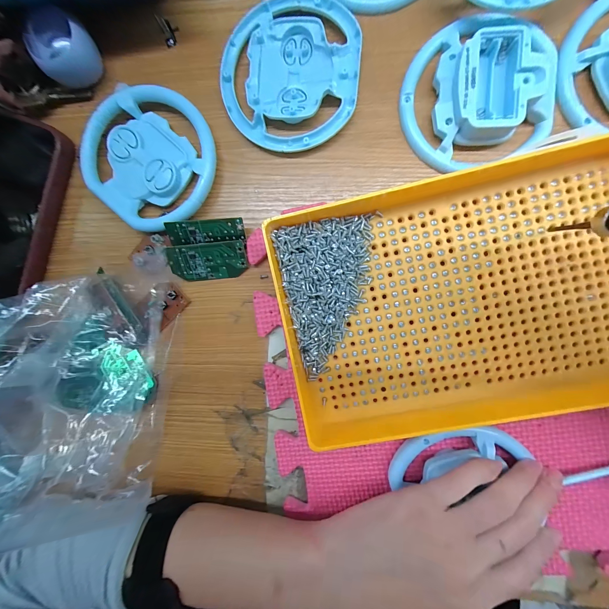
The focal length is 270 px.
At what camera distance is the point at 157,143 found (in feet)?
0.678

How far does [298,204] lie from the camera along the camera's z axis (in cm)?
20.9

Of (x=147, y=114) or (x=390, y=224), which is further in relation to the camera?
(x=147, y=114)

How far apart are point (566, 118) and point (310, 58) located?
182mm

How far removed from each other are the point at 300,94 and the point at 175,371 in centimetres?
23.4

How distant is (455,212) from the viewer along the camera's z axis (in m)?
0.182

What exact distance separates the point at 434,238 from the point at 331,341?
0.099 metres

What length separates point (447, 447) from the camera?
0.653 ft

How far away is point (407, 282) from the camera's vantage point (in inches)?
7.31

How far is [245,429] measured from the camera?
22.5cm

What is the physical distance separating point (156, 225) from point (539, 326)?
11.14 inches

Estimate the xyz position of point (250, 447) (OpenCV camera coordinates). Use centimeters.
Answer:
(-4.4, 11.8, 22.4)

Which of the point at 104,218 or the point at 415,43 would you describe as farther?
the point at 104,218

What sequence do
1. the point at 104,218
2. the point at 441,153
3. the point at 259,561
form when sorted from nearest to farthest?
the point at 259,561, the point at 441,153, the point at 104,218

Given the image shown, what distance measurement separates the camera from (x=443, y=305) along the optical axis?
0.184 m

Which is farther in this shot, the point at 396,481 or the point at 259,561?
the point at 396,481

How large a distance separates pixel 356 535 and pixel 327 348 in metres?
0.115

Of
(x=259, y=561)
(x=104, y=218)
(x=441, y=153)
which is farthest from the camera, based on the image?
(x=104, y=218)

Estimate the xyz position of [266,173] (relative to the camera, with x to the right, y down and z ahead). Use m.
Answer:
(-0.029, -0.103, 0.212)

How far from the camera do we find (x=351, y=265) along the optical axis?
18.4 centimetres

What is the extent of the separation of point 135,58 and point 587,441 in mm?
444

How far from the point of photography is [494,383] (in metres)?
0.183

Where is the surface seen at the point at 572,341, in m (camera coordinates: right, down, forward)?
(0.175, 0.024, 0.177)
